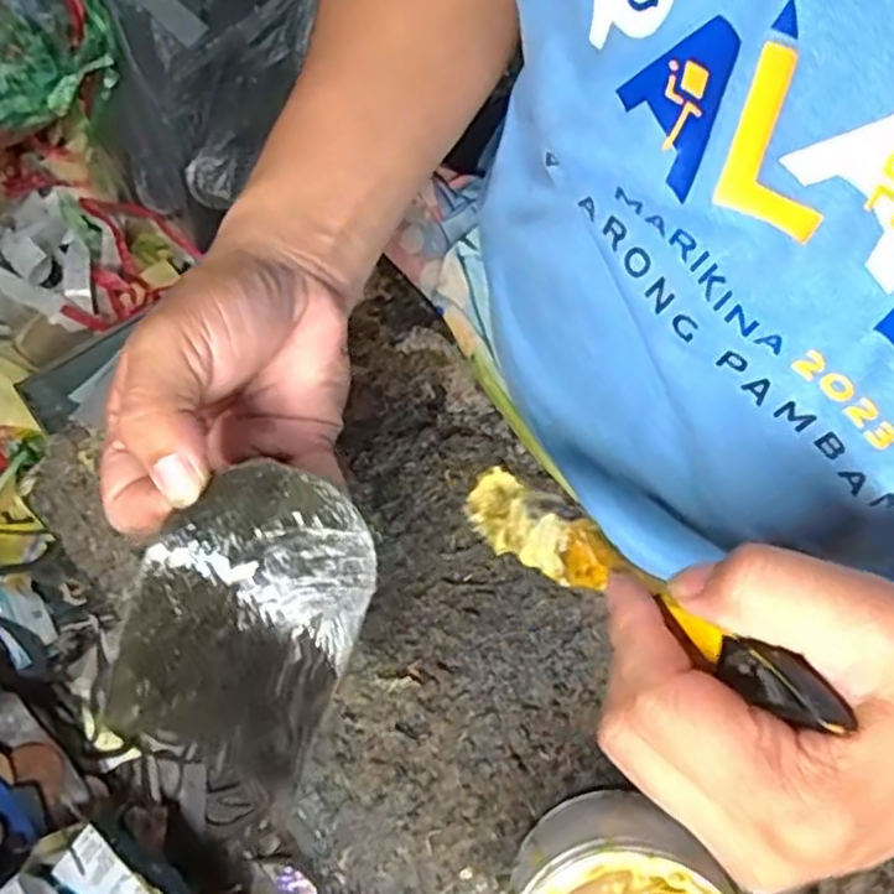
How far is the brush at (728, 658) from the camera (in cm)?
26.4
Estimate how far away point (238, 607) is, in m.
0.27
